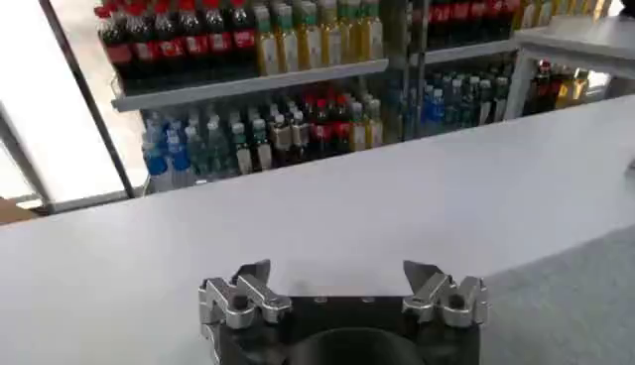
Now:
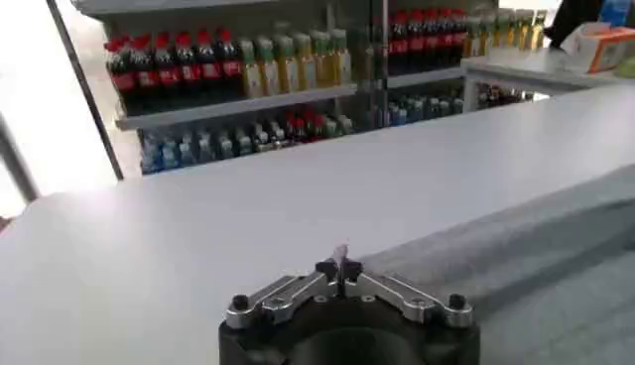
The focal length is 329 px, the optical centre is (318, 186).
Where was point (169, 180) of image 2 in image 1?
[159, 211]
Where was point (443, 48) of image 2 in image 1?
[490, 16]
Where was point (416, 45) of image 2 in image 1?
[459, 12]
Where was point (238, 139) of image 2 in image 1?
[251, 121]
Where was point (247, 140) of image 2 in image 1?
[261, 123]
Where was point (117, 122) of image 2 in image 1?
[114, 102]
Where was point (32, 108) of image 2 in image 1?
[26, 81]
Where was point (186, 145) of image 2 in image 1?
[192, 128]
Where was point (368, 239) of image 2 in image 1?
out of view
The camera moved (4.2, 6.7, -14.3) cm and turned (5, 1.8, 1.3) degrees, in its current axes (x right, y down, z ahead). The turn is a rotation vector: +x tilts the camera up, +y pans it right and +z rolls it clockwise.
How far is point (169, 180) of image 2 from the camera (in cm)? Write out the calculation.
In image 1: (159, 211)
Lens distortion: small
Corrected for the turn = (159, 211) rotated by (-5, -1.8, -1.3) degrees = (145, 245)
Disparity in y = 245 - 180 = 65 px
Pixels from centre = 245 - 186 = 59 px
Depth = (focal length * move down - pixels from centre * move ahead) / disparity = (329 * 6.7 - 59 * (-14.3)) / 65 = (2204.3 - (-843.7)) / 65 = 3048 / 65 = 46.9 cm
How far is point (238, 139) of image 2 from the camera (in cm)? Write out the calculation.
In image 1: (251, 121)
Lens distortion: small
Corrected for the turn = (251, 121) rotated by (-5, -1.8, -1.3) degrees = (240, 152)
Disparity in y = 152 - 139 = 13 px
Pixels from centre = 152 - 186 = -34 px
Depth = (focal length * move down - pixels from centre * move ahead) / disparity = (329 * 6.7 - (-34) * (-14.3)) / 13 = (2204.3 - 486.2) / 13 = 1718.1 / 13 = 132.2 cm
